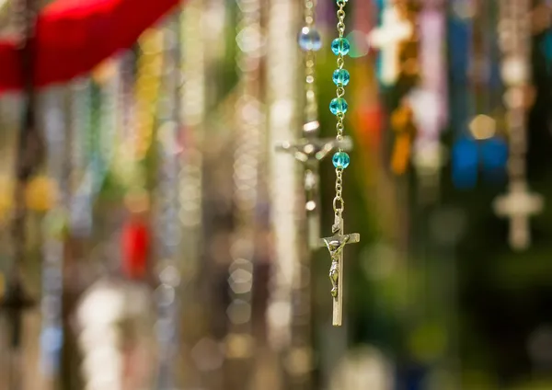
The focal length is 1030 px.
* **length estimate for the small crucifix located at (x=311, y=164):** 0.05 m
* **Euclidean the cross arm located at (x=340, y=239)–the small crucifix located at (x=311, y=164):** 0.04 m
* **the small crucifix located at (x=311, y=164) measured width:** 0.03 m
